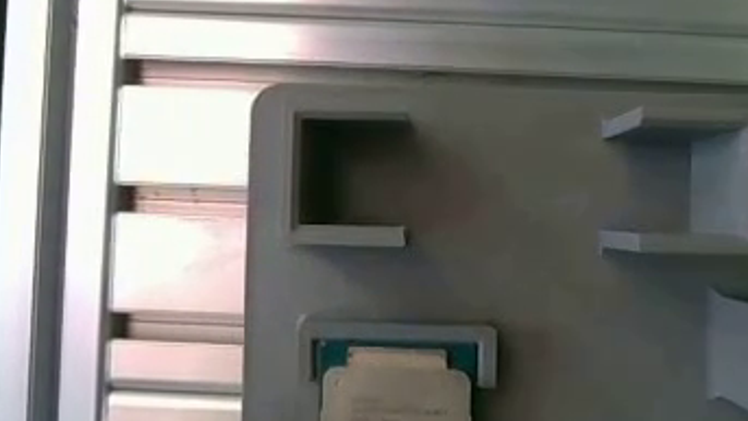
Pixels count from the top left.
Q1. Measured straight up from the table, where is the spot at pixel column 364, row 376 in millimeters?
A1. 17

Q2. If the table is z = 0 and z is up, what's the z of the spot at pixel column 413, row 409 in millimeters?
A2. 17

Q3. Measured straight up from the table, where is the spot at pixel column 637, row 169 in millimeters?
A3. 0

